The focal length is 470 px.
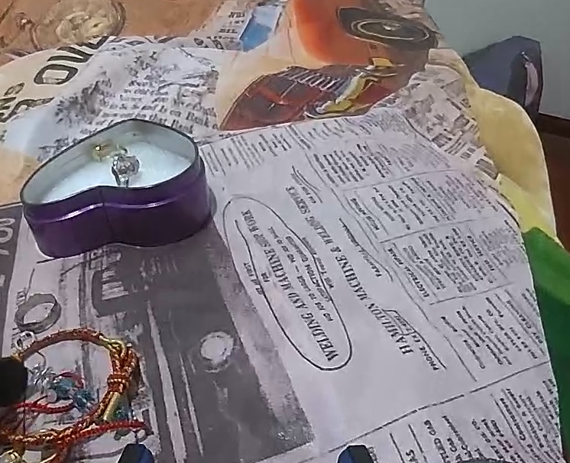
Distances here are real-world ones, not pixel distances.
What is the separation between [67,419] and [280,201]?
156 mm

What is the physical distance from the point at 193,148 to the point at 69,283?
94mm

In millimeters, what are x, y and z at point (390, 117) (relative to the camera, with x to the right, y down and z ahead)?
(78, -88, 342)

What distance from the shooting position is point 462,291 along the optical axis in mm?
205

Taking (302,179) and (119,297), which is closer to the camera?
(119,297)

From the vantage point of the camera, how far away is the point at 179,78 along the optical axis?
36.5cm

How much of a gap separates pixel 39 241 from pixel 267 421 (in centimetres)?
16.2

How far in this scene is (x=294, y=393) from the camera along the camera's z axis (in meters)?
0.152

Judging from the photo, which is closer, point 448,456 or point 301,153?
point 448,456

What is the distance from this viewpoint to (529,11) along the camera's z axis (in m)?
1.294

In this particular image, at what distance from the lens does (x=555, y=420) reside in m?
0.149

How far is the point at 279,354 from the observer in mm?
166

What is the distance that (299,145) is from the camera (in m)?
0.303

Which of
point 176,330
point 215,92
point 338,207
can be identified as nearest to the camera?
point 176,330

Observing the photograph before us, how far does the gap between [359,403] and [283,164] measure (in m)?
0.171

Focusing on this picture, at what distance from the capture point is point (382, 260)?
0.217 metres

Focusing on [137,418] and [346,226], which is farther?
[346,226]

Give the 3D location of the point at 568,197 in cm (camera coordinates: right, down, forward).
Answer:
(90.0, -15.8, 132.0)

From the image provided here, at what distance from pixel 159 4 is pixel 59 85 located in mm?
410

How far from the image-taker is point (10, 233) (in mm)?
243

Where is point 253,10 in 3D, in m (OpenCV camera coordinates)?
(-0.042, -0.366, 0.712)

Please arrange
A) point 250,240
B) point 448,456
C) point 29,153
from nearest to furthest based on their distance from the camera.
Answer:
point 448,456, point 250,240, point 29,153

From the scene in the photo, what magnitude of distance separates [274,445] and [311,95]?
30.1 cm
